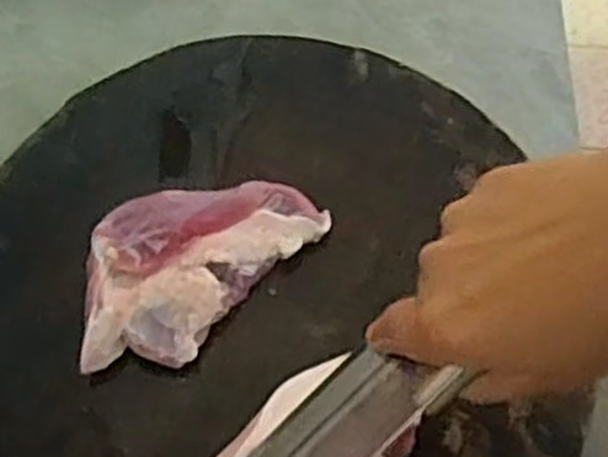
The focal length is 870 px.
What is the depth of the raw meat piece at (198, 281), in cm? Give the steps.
Opposite edges: (91, 233), (328, 233)
Actual size ≈ 12.3 cm
Apparent size = 328 − 91 = 237 px
Distance = focal length × actual size ÷ apparent size = 870 × 12.3 ÷ 237 = 45.2 cm
